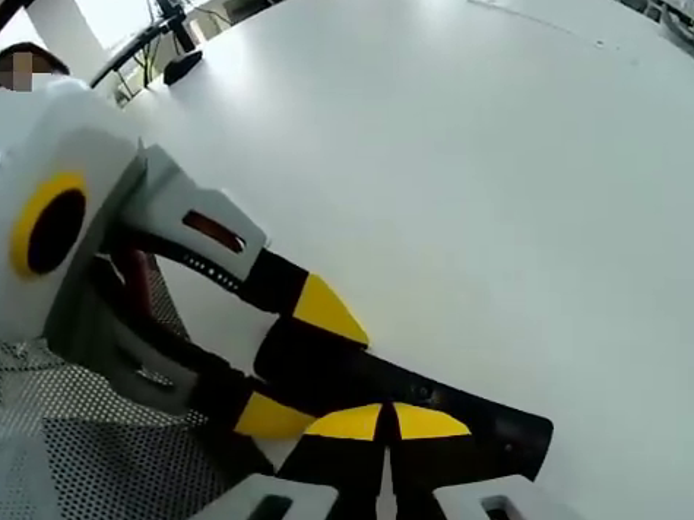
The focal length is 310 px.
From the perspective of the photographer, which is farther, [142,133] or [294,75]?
[142,133]

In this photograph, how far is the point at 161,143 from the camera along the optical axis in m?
0.324

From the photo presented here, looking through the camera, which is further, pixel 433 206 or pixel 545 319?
pixel 433 206

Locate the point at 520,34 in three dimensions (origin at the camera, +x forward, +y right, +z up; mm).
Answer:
(277, 216, 305)

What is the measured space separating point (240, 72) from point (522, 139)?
37.7cm

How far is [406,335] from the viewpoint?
0.500 ft

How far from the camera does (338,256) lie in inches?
7.21

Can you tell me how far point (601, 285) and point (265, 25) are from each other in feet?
2.221

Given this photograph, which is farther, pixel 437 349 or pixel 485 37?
pixel 485 37

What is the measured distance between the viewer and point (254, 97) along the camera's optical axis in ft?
1.004

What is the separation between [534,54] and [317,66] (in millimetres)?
254

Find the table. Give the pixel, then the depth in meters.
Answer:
(535, 178), 0.174 meters

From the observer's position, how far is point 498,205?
0.172 meters

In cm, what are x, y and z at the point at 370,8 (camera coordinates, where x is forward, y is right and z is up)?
(39.7, 2.2, 43.3)

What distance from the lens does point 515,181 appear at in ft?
0.581

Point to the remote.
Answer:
(427, 405)

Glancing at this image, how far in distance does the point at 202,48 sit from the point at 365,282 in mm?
700

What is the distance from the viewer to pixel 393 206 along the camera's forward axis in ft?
0.623

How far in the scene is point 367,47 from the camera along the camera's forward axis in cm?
30.9
